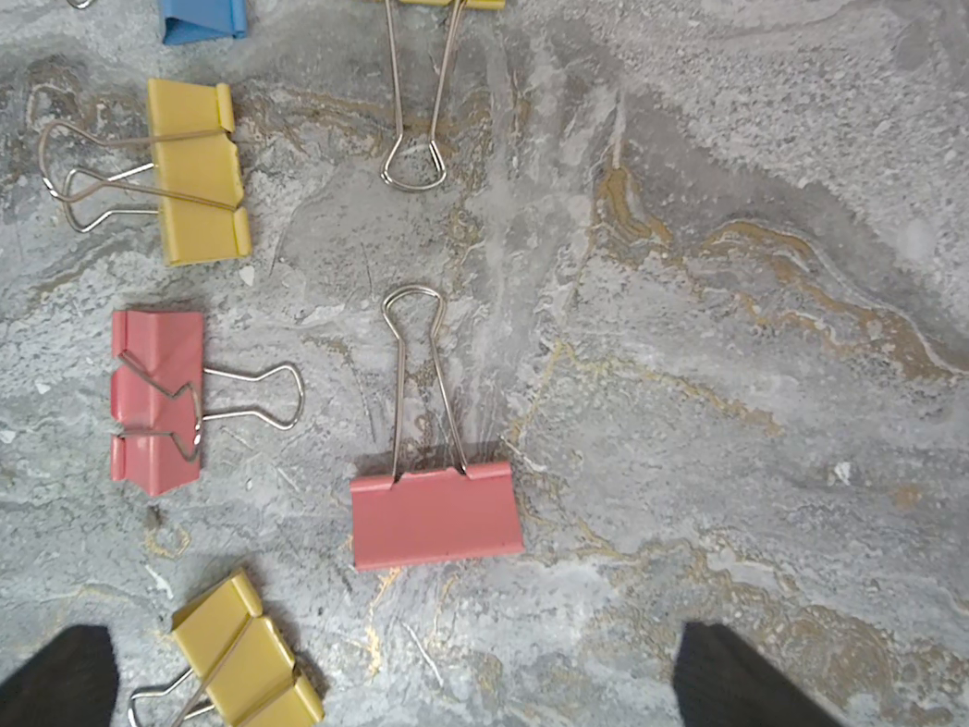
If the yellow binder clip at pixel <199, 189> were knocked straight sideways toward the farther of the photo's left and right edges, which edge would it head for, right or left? Right
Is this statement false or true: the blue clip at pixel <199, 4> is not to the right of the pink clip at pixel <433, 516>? True
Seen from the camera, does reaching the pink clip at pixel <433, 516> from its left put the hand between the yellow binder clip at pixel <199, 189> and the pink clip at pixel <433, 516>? Yes
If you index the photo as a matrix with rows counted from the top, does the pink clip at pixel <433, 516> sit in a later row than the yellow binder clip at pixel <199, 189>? Yes
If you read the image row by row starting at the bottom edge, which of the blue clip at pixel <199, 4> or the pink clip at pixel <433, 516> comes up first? The pink clip
